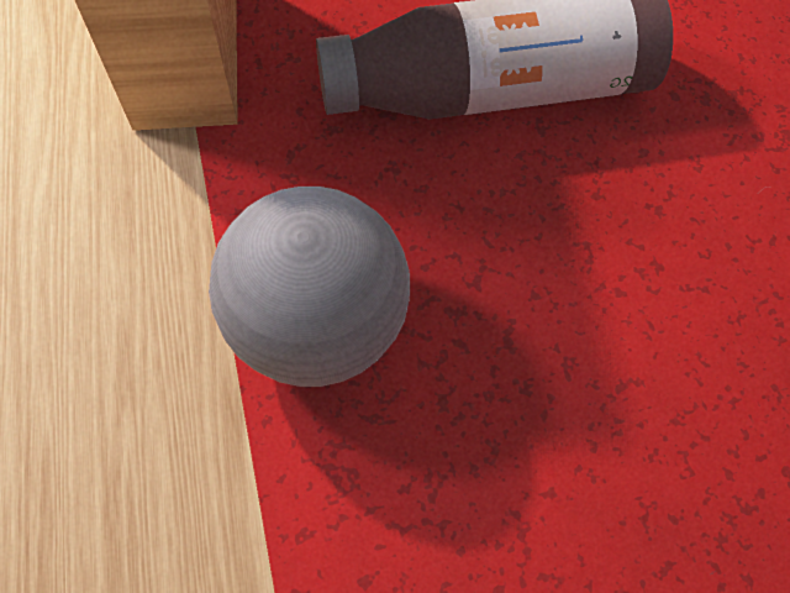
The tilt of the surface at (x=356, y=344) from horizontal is 65 degrees.
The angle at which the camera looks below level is 64 degrees.
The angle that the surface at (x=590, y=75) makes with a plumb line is 15 degrees.
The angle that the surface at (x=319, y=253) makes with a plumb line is 80 degrees.
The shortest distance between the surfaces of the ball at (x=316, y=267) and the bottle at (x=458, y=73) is 5.3 cm.
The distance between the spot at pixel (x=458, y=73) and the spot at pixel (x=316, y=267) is 11.6 cm.
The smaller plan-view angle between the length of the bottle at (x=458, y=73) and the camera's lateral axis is 10 degrees.
